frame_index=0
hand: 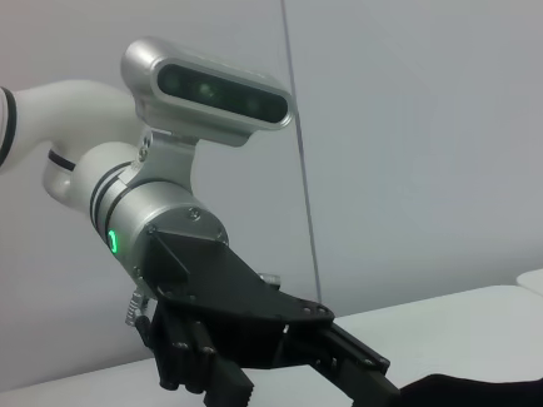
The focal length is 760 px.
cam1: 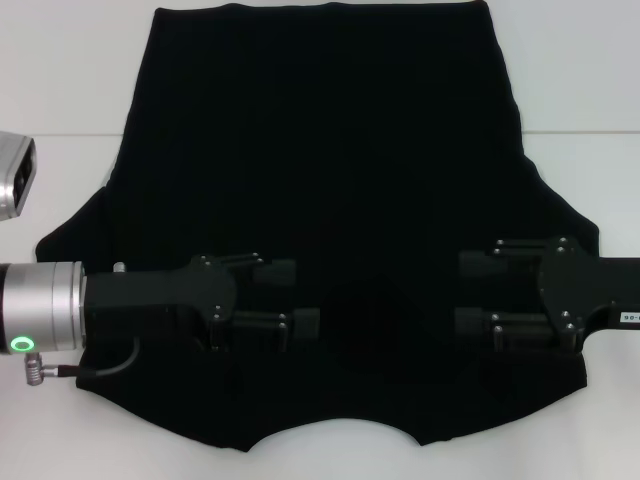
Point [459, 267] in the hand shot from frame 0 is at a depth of 91.2 centimeters.
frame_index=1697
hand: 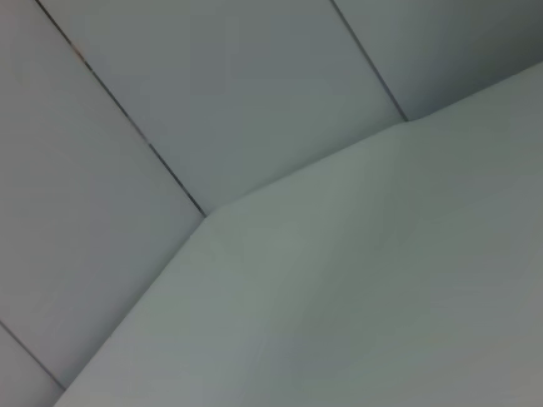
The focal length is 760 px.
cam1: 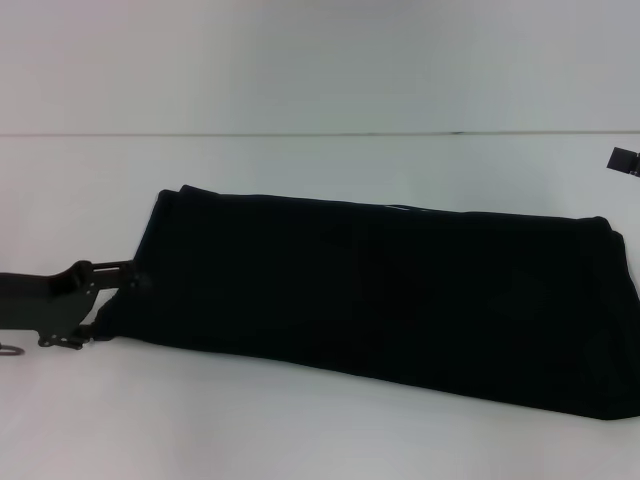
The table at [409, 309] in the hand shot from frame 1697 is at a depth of 63.0 centimeters.
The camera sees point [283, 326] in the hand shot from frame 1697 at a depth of 75.6 centimeters.
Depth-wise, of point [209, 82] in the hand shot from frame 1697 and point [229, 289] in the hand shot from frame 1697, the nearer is point [229, 289] in the hand shot from frame 1697.
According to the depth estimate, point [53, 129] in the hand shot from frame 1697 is 112.5 centimeters from the camera.
